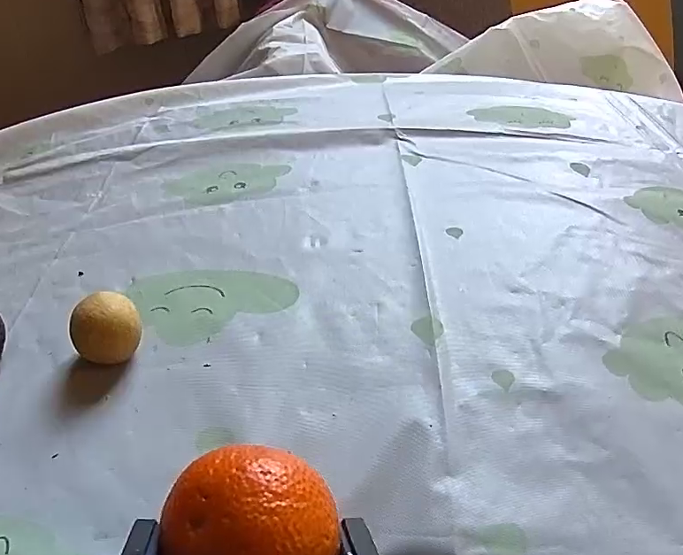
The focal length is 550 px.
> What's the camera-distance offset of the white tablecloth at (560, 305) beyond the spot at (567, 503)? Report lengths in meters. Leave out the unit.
0.063
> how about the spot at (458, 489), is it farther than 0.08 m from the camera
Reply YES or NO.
YES.
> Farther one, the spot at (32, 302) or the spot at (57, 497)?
spot at (32, 302)
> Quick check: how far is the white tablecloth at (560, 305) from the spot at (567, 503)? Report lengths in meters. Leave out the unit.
0.081
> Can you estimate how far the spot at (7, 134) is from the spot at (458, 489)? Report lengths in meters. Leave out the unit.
0.429
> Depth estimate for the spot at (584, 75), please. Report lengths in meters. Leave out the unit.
0.498
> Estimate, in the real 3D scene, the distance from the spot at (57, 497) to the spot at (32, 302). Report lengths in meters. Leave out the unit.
0.112
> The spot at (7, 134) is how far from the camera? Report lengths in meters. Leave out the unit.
0.379
